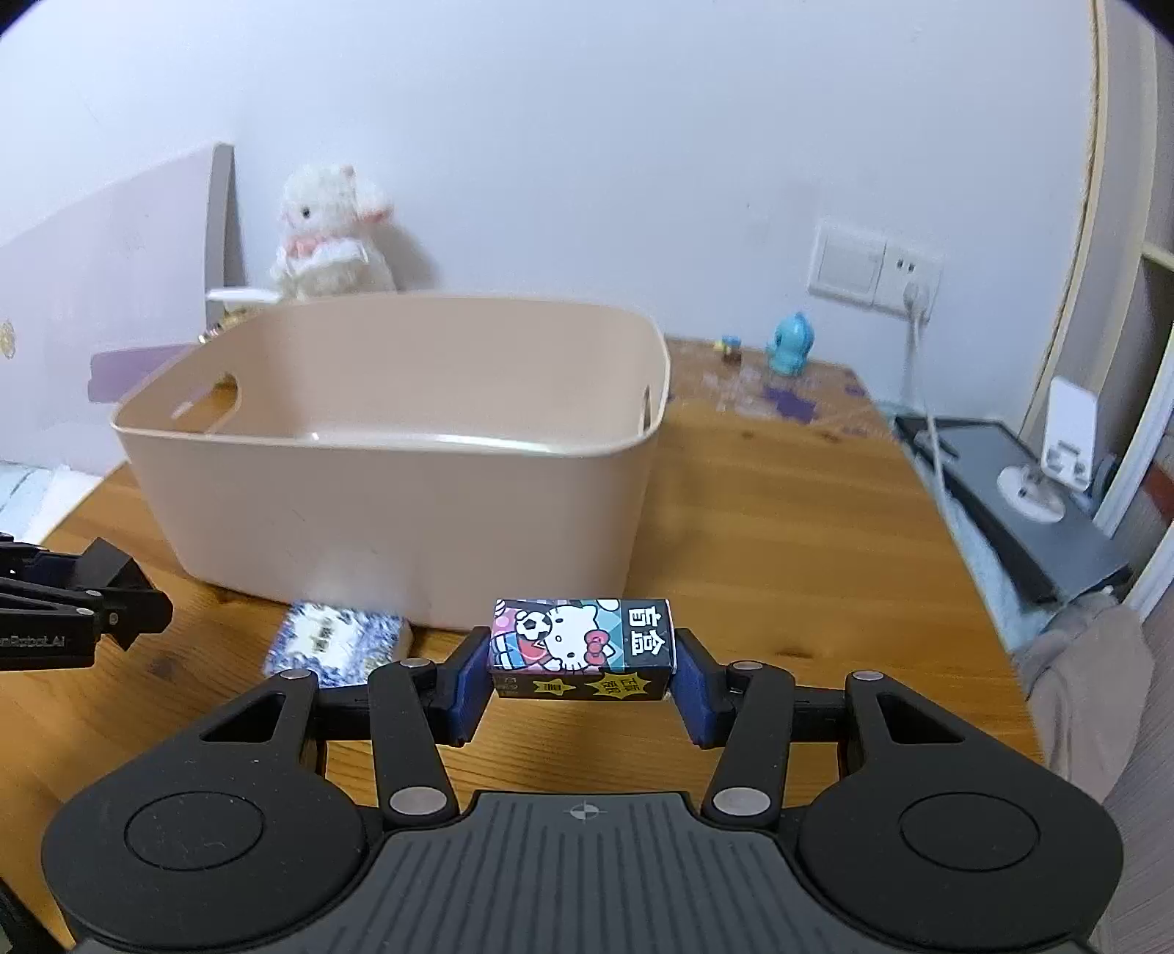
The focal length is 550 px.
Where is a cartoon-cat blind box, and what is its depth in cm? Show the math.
Position in the image: (552, 647)
Opposite edges: (491, 647), (674, 650)
Size in the image = sqrt((674 - 491)**2 + (650 - 647)**2) = 183 px
Real size ~ 4.2 cm
Depth = focal length * real size / size in the image = 550 * 4.2 / 183 = 12.6 cm
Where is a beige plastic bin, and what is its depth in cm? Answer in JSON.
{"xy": [425, 459], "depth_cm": 18.4}
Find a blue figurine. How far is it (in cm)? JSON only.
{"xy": [792, 343], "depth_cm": 54.3}
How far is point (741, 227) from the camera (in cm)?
54.4
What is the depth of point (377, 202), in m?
0.495
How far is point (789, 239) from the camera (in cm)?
54.2
